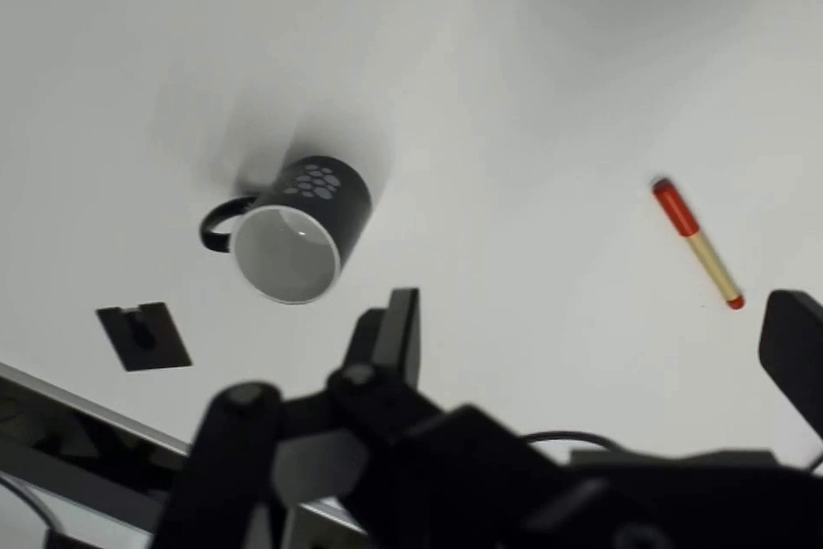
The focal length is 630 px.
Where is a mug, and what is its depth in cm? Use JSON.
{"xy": [289, 241], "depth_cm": 52.1}
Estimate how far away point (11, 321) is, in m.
0.66
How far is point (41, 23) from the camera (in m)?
0.49
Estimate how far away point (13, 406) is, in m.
0.77
